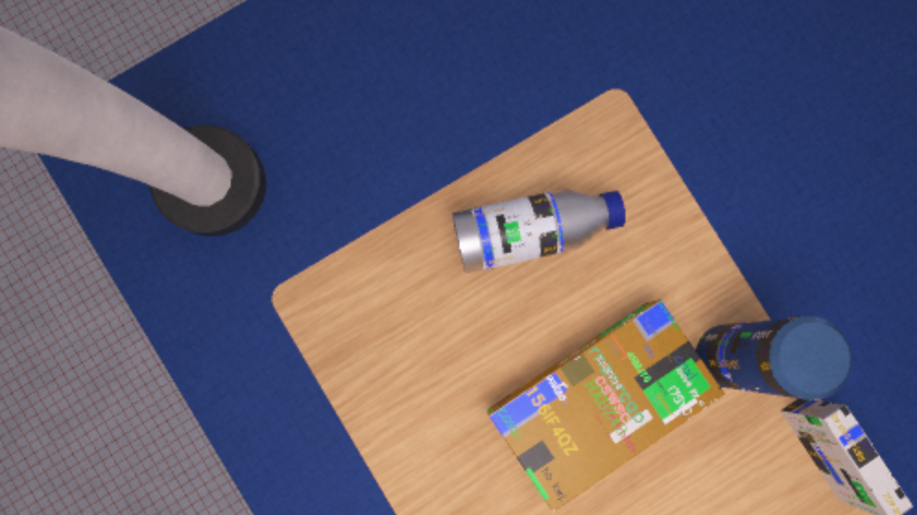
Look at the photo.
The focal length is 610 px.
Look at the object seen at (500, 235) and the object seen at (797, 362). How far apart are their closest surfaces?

4.4 inches

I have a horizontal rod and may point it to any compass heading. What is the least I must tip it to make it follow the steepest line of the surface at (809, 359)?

0 degrees

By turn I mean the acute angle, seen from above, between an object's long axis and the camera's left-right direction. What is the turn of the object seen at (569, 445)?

33 degrees

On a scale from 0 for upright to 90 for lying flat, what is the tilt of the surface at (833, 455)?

0 degrees

